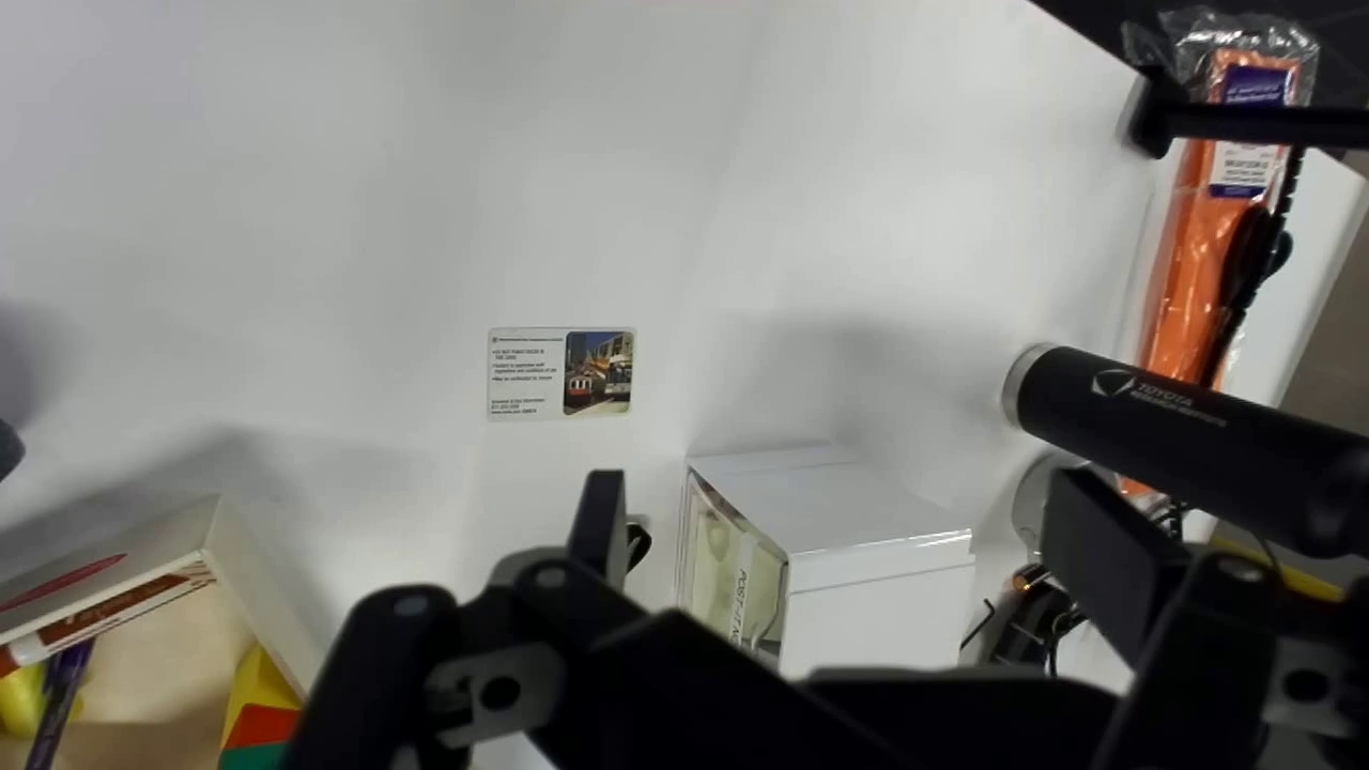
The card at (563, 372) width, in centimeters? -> It measures about 5.1 centimeters.
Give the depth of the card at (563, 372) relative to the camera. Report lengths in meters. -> I'd say 0.446 meters.
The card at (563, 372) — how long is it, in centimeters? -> 8.3 centimeters or so.
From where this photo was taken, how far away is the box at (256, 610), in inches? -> The camera is 14.9 inches from the box at (256, 610).
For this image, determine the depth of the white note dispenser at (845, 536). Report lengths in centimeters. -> Looks like 40.1 centimeters.
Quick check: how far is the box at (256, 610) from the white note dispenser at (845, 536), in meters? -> I get 0.292 meters.
